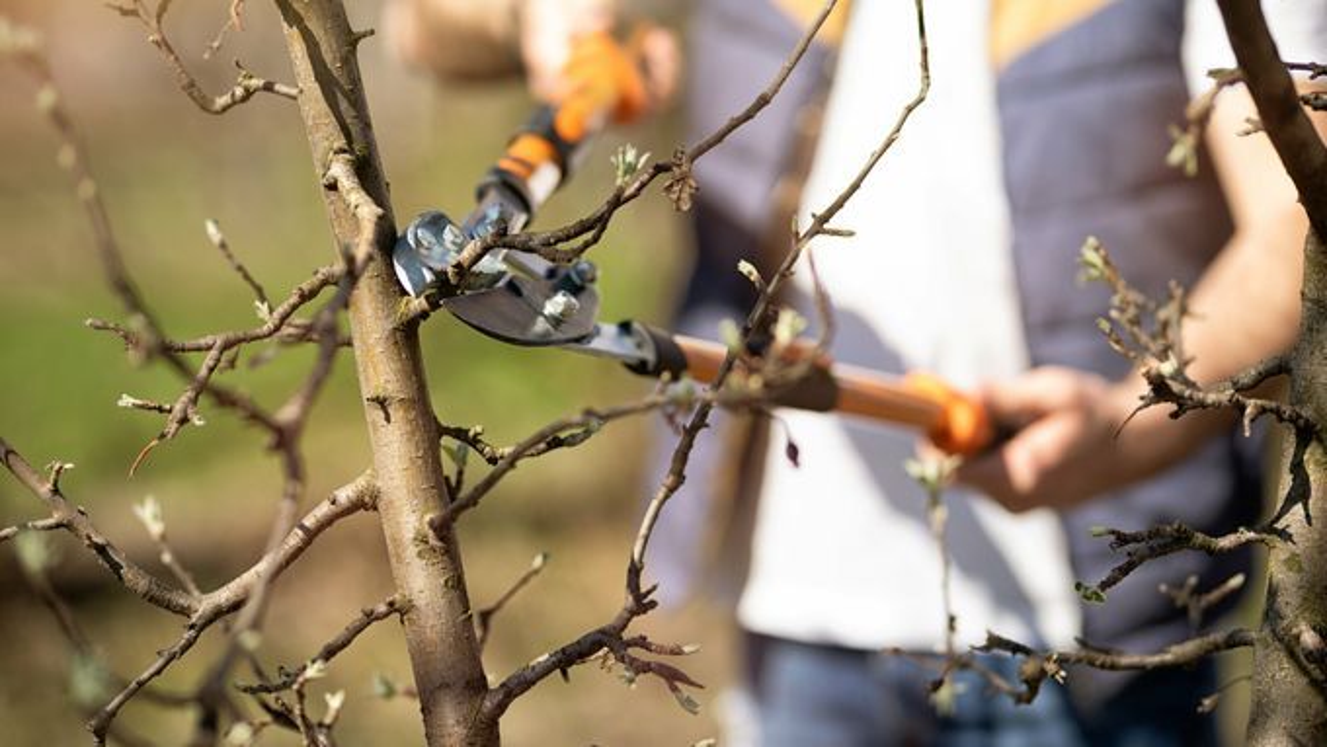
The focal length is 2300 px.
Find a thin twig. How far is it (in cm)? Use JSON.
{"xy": [334, 644], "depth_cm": 188.1}
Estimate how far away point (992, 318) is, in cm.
303.3
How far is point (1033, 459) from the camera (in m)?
2.73
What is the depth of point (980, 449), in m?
2.79
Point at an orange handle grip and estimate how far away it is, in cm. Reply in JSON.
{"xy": [881, 398], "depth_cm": 260.8}
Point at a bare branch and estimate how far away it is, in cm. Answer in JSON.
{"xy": [1109, 660], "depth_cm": 188.7}
